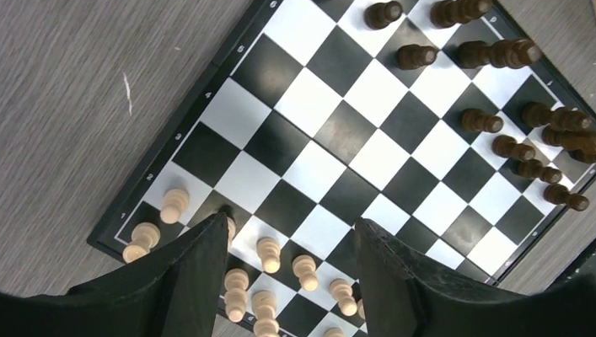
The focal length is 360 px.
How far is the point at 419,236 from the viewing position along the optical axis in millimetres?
270

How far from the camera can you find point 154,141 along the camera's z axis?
228 mm

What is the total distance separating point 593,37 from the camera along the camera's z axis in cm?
26.9

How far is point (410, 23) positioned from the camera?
0.228m

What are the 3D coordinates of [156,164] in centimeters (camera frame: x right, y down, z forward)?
(-8.8, -0.2, 22.6)

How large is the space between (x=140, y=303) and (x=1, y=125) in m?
0.225

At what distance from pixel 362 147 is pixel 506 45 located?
9.9 centimetres

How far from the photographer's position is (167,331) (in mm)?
77

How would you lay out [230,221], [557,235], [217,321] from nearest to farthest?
[230,221]
[217,321]
[557,235]

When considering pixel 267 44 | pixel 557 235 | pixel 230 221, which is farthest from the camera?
pixel 557 235

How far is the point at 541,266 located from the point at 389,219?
168 mm

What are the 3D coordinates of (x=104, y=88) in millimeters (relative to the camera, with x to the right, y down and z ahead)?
(-120, -50, 225)

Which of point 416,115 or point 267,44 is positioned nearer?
point 267,44

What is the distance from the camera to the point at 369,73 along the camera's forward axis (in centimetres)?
23.2

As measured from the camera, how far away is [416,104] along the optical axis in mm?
242

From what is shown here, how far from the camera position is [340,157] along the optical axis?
244 mm

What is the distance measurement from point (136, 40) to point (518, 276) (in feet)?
1.161

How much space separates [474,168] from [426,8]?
0.115 meters

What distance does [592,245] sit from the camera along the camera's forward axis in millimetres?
324

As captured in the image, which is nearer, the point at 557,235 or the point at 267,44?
the point at 267,44

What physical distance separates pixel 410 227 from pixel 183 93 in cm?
18.4

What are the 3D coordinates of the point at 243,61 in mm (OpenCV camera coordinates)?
(-33, -64, 219)

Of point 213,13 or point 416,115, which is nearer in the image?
point 213,13
